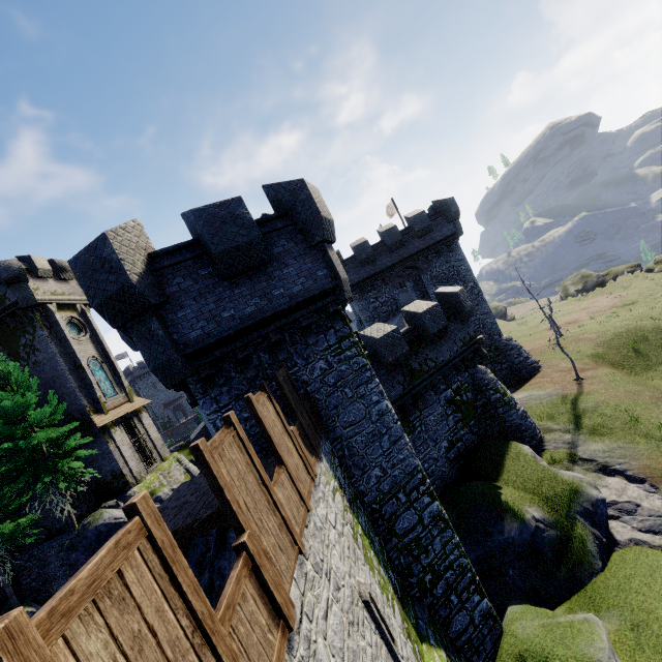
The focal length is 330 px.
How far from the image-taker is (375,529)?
9.71m

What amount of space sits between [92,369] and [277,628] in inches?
1264

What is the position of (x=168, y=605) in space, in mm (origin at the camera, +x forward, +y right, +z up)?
(2365, -1164, -1962)

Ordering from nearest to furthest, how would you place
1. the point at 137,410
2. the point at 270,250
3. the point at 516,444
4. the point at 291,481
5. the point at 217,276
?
the point at 291,481 → the point at 217,276 → the point at 270,250 → the point at 516,444 → the point at 137,410

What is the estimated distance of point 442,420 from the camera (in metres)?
17.8

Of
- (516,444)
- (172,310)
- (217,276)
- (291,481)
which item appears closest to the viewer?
(291,481)

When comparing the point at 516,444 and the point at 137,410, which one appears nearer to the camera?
the point at 516,444

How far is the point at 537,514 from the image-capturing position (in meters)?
13.7

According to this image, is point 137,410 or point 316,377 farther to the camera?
point 137,410

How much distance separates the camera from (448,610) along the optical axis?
10.3m

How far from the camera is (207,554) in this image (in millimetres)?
9133

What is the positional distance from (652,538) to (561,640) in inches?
245

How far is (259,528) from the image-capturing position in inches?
155

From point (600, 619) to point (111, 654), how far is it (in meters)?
14.3

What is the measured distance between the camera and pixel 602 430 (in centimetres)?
1730

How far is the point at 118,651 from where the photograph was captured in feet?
6.35

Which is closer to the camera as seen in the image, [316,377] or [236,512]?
[236,512]

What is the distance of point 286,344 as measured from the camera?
9477 millimetres

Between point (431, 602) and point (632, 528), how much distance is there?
9.03 metres

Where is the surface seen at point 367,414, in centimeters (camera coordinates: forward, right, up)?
(1020, 113, -257)

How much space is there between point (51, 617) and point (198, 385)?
6.93m

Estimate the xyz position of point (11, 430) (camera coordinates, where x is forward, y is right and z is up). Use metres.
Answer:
(19.70, -19.00, -5.94)

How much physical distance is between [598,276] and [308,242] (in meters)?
69.6
